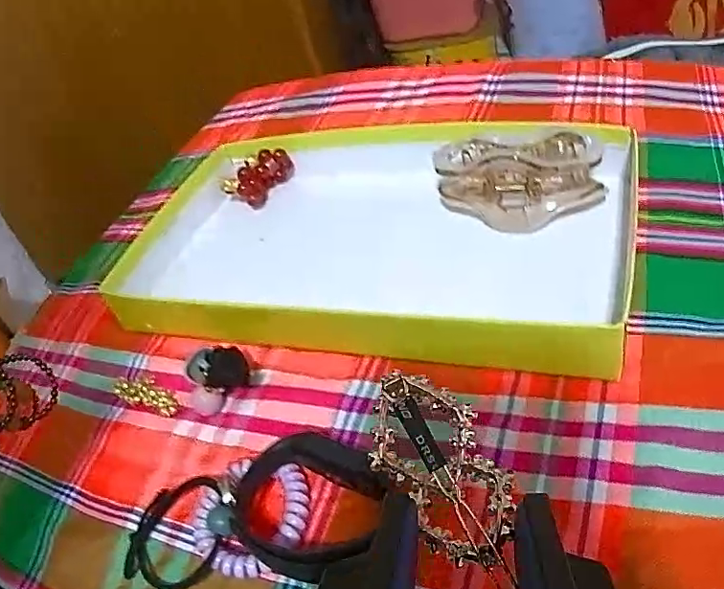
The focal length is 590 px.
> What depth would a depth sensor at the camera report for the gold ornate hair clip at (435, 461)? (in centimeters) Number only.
13.1
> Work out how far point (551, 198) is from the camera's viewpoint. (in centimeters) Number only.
28.3
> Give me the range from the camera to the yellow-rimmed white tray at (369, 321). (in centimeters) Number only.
24.4
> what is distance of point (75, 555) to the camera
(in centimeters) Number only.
23.5
